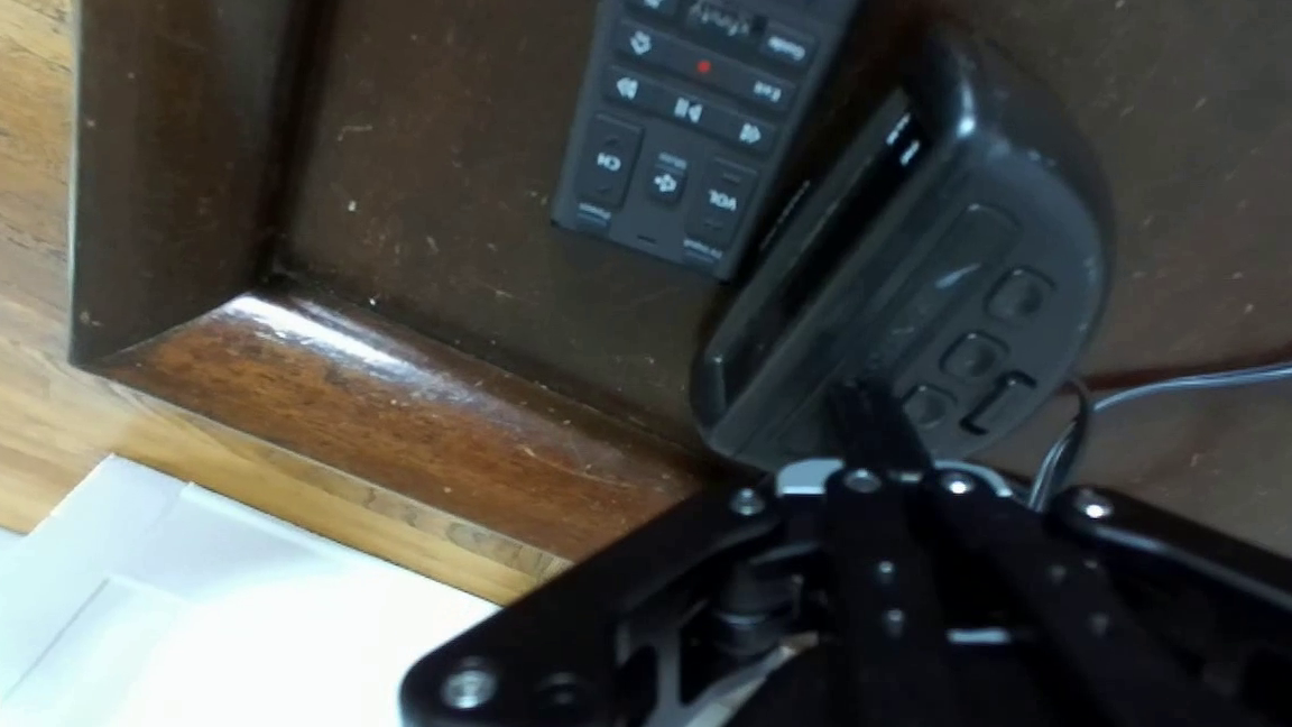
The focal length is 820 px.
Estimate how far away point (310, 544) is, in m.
1.368
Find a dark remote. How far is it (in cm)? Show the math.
Position in the image: (725, 17)
Opposite edges: (593, 43), (803, 113)
Size in pixels = √((803 - 593)² + (113 - 43)²) = 221 px
Physical size ≈ 4.2 cm
Distance = focal length × physical size / size in pixels = 820 × 4.2 / 221 = 15.6 cm
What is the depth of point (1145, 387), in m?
0.212
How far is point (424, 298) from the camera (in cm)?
21.7
